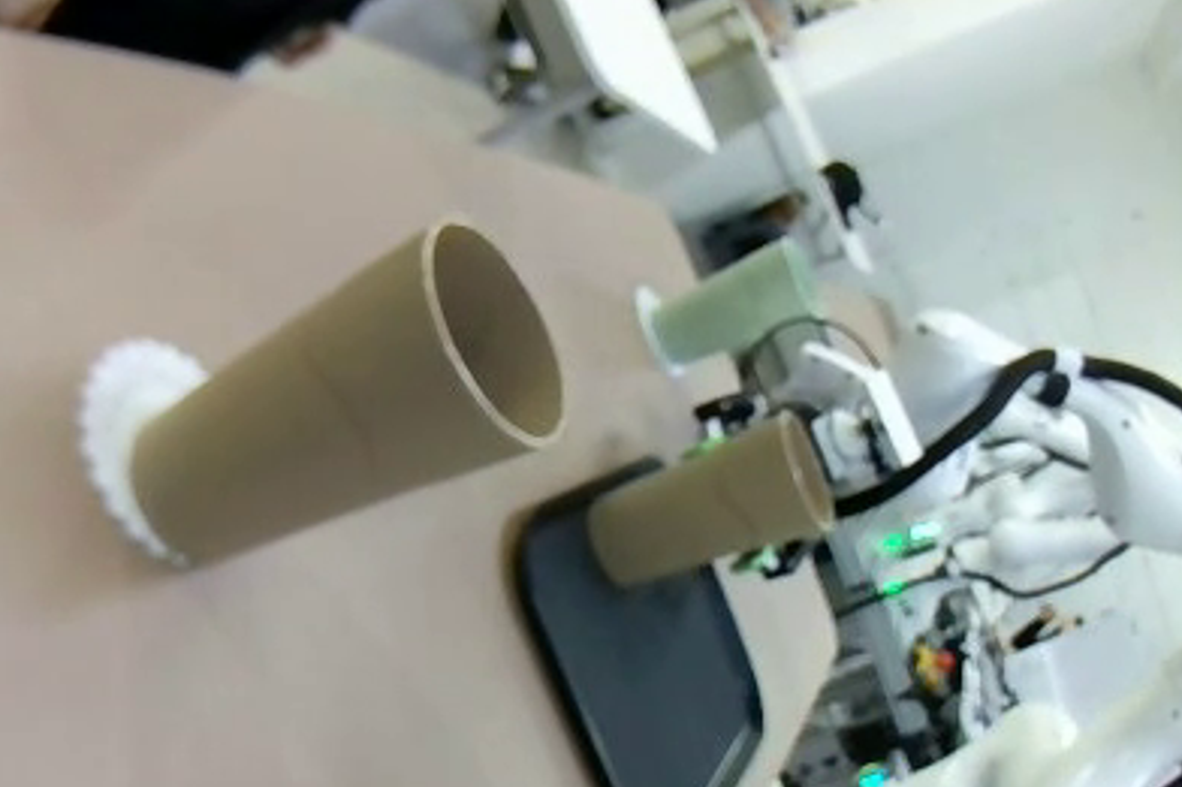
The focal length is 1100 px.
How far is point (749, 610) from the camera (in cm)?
105.5
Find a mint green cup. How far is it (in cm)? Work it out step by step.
Pixel: (764, 290)
Endpoints: (660, 346), (811, 271)
Span in pixels = √((811 - 660)² + (346 - 271)²) = 169 px
Physical span ≈ 16.7 cm
Depth = focal length · physical span / span in pixels = 1100 · 16.7 / 169 = 108.7 cm
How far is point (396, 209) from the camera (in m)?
0.675
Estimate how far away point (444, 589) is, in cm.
58.8
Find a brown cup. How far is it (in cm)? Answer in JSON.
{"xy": [414, 375], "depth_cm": 33.7}
